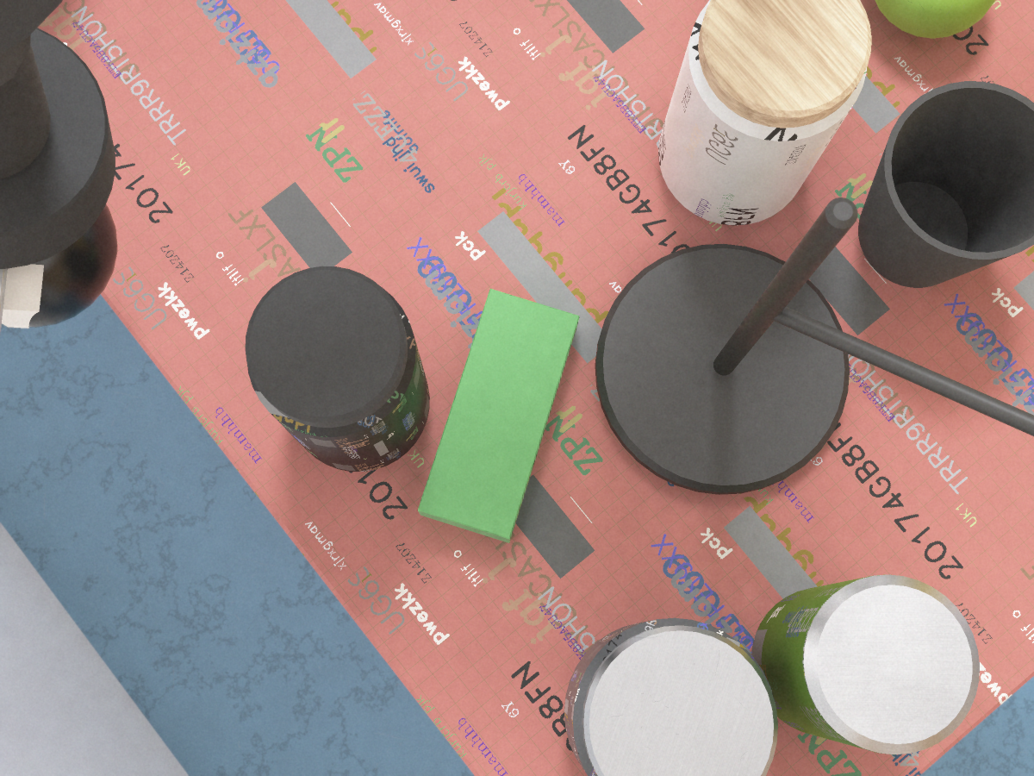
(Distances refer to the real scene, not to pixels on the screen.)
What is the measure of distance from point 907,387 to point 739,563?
4.57 inches

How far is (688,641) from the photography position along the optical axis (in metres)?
0.542

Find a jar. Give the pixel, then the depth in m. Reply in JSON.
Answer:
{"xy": [670, 704], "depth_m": 0.538}

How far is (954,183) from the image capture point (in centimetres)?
67.3

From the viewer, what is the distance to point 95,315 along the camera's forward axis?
1.611 metres

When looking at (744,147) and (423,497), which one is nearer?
(744,147)

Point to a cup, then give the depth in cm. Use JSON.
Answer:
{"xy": [952, 185], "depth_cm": 67.6}

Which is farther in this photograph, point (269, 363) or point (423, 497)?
point (423, 497)

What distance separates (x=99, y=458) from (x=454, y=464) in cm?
104.2

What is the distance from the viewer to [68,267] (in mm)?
575

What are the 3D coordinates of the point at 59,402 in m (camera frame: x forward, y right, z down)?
(1.592, -0.513, 0.016)

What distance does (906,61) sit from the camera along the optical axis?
699 millimetres

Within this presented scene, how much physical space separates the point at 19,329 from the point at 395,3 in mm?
1043

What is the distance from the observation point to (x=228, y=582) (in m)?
1.558

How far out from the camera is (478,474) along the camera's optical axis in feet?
2.086

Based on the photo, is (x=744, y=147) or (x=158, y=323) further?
(x=158, y=323)

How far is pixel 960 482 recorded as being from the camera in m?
0.662

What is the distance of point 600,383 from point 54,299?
9.54 inches

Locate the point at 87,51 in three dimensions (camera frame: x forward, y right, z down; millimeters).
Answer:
(696, -211, -165)
